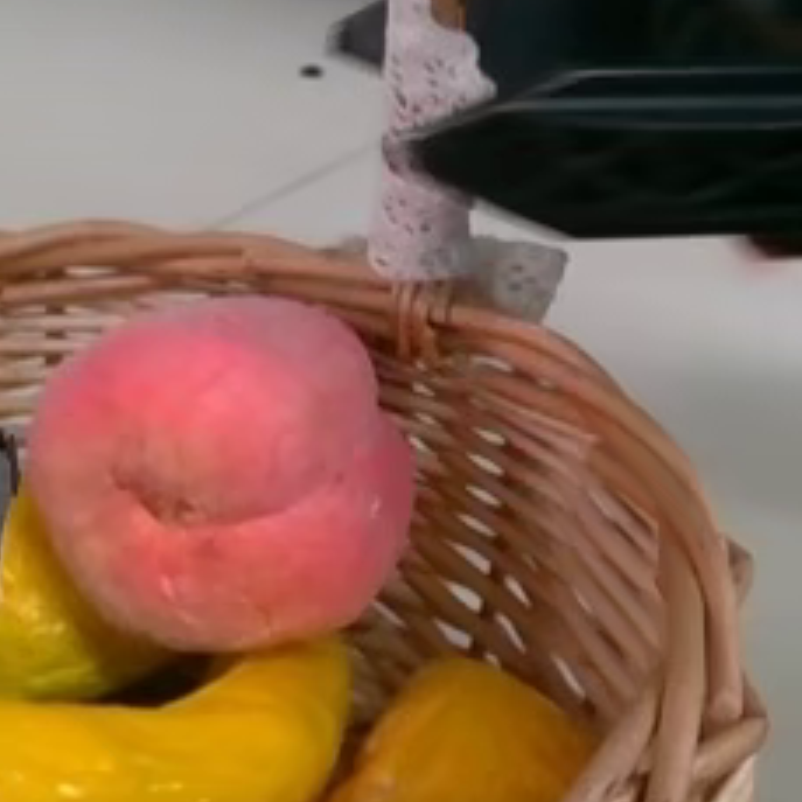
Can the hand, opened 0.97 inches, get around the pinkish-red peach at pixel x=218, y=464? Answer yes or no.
No
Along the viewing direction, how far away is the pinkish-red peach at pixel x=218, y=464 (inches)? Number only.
8.7
